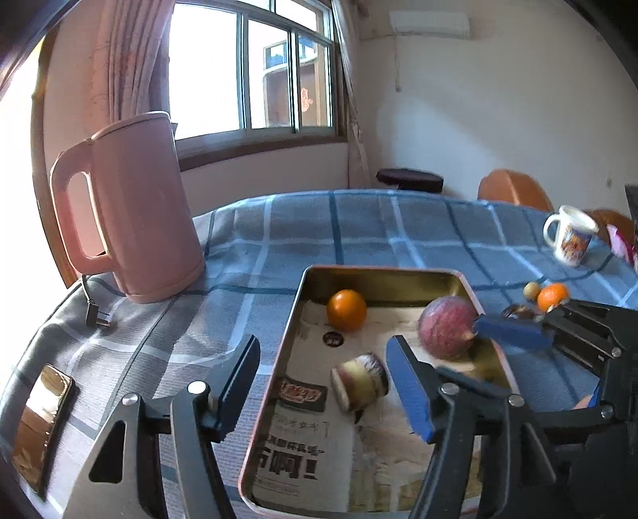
If crop_x is updated from the small orange fruit at x=346, y=309's center x to the tall pink kettle's center x, does the crop move toward the right or left?

left

Pick the item nearer the photo's left edge: the small orange fruit at x=346, y=309 or the tall pink kettle?

the tall pink kettle

